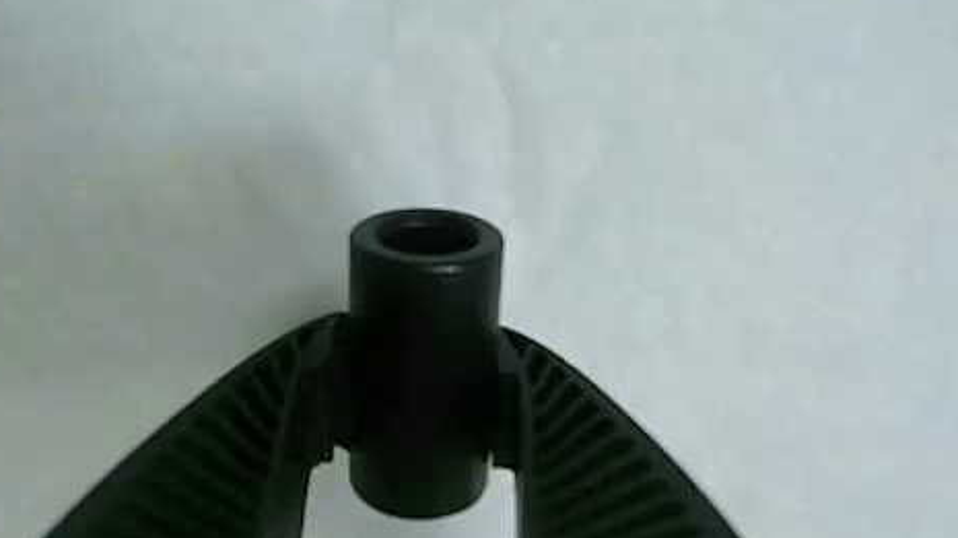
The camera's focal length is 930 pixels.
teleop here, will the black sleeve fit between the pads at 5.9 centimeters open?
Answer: yes
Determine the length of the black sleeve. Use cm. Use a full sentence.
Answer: Based on the photo, the length of the black sleeve is estimated at 4.4 centimeters.
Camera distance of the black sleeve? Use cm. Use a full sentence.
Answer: The z-distance from the camera to the black sleeve is 12.1 centimeters.
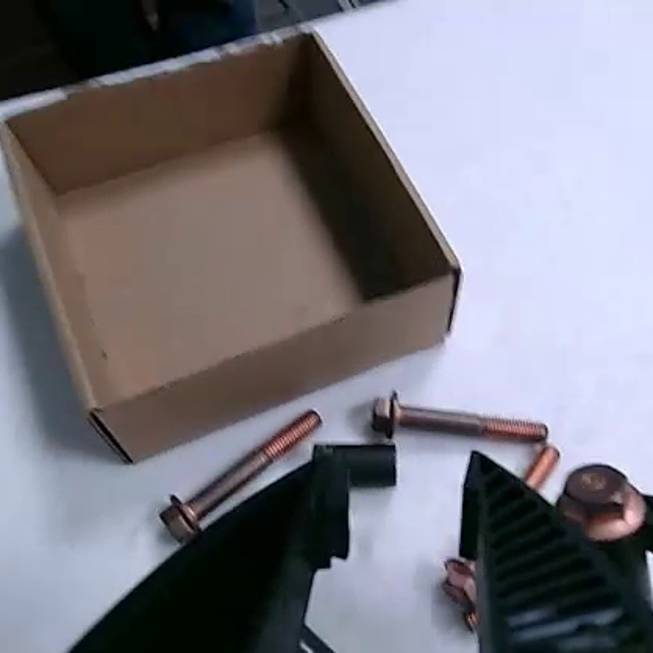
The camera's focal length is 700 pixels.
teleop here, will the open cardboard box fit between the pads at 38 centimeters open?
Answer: yes
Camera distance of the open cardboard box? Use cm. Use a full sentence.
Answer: The z-distance from the camera to the open cardboard box is 30.5 centimeters.
